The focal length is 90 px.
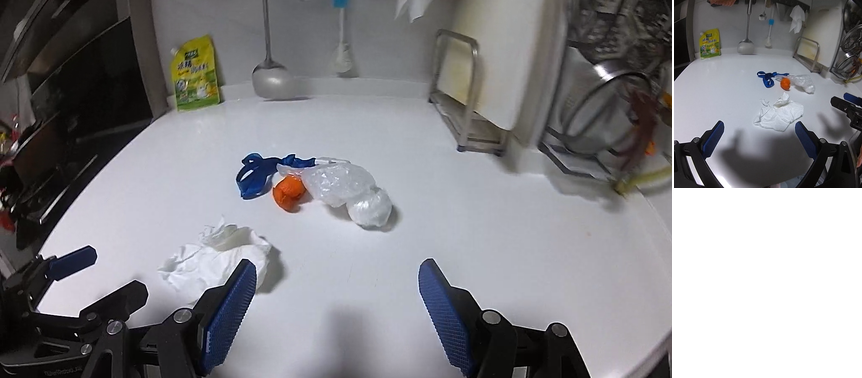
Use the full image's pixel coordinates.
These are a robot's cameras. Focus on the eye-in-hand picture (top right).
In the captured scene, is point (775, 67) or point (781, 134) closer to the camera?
point (781, 134)

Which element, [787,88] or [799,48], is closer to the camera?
[787,88]

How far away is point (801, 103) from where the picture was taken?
235 mm

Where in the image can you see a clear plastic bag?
(803, 83)

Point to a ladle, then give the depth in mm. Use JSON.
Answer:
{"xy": [745, 46], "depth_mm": 408}

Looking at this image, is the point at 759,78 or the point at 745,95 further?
the point at 759,78

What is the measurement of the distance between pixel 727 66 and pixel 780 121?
301 millimetres

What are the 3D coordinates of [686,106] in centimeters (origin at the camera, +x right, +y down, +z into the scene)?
(-20.7, 3.2, 15.3)

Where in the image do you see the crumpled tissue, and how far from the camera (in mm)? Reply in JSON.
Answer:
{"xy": [778, 114], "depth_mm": 181}

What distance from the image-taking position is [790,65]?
1.436 feet

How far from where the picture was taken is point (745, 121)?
0.17 metres

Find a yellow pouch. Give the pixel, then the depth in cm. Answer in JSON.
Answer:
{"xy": [710, 43], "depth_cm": 36.6}

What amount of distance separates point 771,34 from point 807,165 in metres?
0.60

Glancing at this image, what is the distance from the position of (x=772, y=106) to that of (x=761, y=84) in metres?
0.09

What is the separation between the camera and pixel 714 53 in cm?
40.5

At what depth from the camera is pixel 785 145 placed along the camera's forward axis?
0.466 ft

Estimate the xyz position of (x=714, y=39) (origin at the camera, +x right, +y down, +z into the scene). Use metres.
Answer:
(-0.294, -0.314, 0.365)

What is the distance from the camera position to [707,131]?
0.07m

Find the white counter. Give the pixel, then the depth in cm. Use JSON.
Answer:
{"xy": [704, 92], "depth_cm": 20.3}

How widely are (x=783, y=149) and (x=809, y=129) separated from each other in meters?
0.08

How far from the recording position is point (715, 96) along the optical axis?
202mm

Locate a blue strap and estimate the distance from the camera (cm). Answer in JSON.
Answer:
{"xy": [767, 78], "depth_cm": 26.8}

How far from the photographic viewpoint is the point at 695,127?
12.6cm
